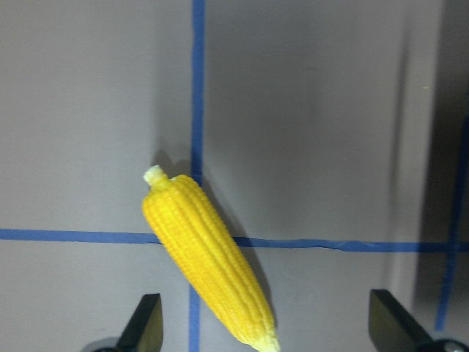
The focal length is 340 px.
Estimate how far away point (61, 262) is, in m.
0.303
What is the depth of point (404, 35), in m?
0.286
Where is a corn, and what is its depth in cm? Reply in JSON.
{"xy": [179, 213], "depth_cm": 25.4}
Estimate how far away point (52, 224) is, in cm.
29.7
